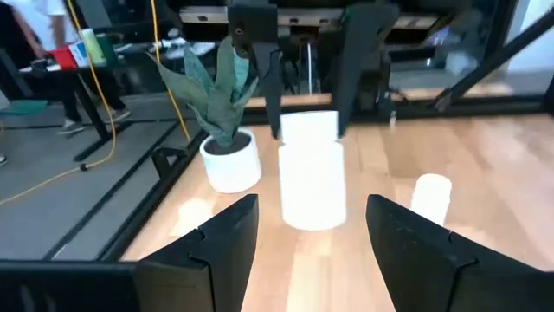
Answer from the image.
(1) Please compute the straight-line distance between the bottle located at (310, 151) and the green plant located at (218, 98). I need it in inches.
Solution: 9.9 in
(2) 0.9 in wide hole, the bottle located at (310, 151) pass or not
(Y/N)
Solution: N
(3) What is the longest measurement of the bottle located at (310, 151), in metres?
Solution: My estimate is 0.071 m.
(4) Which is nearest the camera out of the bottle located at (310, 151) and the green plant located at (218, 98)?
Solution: Closer: the bottle
